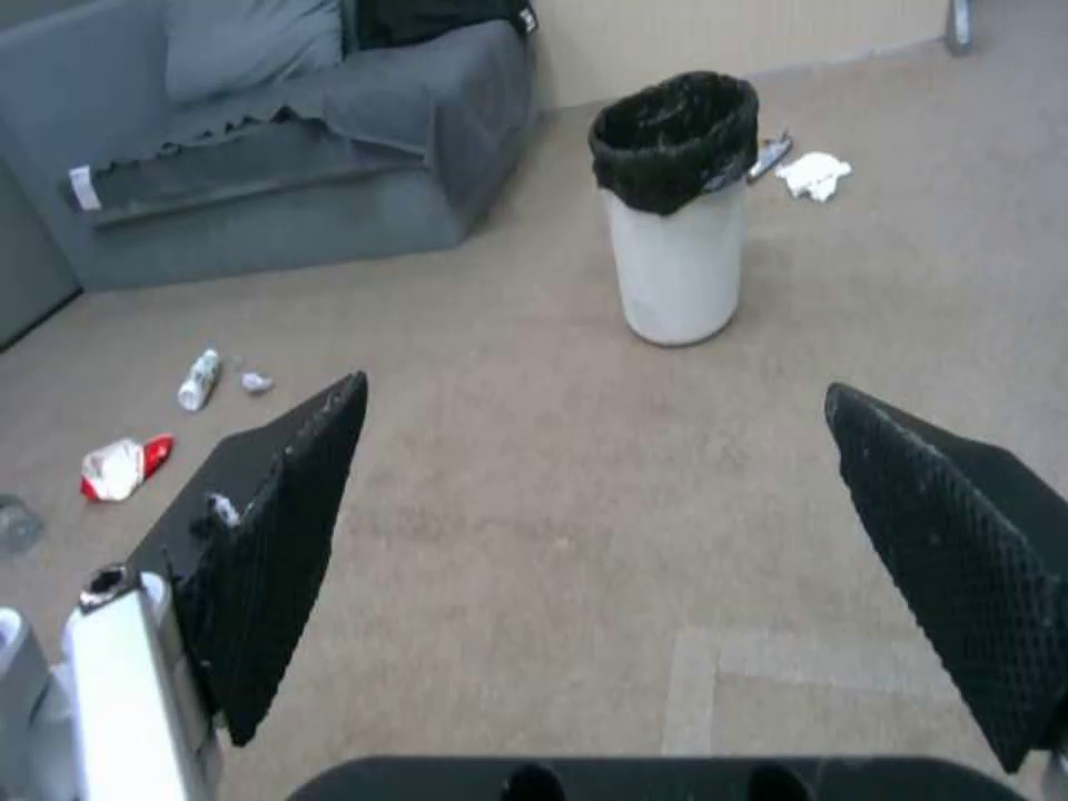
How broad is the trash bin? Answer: Looks like 206 millimetres.
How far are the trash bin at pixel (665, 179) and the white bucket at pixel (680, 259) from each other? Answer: Roughly 105 millimetres.
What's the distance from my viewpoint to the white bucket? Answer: The white bucket sits about 820 millimetres away.
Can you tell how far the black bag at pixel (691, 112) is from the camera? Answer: Looks like 911 millimetres.
